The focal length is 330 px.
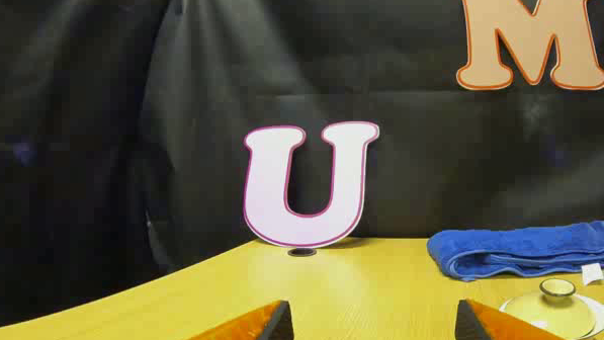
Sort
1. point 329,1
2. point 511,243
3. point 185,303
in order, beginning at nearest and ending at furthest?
point 185,303
point 511,243
point 329,1

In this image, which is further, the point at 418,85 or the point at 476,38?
the point at 418,85

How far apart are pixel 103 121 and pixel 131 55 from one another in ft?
0.760

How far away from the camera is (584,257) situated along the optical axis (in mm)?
347

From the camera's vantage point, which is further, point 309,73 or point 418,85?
point 309,73

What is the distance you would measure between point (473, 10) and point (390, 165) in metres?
0.449

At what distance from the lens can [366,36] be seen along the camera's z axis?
0.700m

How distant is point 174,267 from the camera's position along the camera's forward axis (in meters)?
0.831

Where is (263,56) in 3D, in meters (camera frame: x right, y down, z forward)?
(-0.116, -0.344, 0.827)

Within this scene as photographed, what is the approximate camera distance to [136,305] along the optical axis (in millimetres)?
355

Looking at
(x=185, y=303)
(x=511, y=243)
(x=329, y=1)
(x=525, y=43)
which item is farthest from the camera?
(x=329, y=1)

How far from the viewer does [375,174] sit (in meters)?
0.729

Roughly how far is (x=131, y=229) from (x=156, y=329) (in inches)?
23.37

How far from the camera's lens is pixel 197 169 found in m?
0.819

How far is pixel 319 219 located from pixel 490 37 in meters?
0.585

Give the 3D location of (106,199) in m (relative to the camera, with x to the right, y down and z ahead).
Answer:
(-0.528, 0.089, 0.749)

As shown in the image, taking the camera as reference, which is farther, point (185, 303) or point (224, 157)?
point (224, 157)

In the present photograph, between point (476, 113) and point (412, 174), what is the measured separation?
213 mm

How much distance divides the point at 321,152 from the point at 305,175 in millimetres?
76

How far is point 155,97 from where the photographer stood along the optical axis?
84.2 centimetres

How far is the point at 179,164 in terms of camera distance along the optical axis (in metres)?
0.826

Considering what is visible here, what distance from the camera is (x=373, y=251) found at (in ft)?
2.055

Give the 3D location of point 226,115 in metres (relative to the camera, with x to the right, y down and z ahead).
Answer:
(-0.204, -0.157, 0.829)
